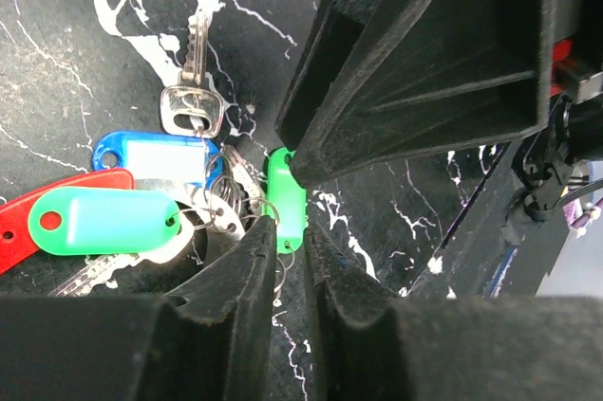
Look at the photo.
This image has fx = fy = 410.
Is the green key near (87, 221) on the left or right of the gripper as seen in the photo? Use a full sentence. Answer: To grasp the green key near (87, 221), the jaws have to slide left.
How far would my fingertips travel in a straight line to get to the blue tag, in millimetres? Use a full sentence. Answer: The distance from the fingertips to the blue tag is 55 mm.
To get my fingers lined up with the silver key near (188, 100), which way and how far do I move sideways, in millimetres? Use a full sentence. Answer: Measured sideways from the fingers, the position of the silver key near (188, 100) is 40 mm to the left.
In the direction the gripper is pointing, how far off is the silver key near (188, 100), in millimetres? Use a full sentence. Answer: The forward distance from the fingertips along the tool axis to the silver key near (188, 100) is 47 mm.
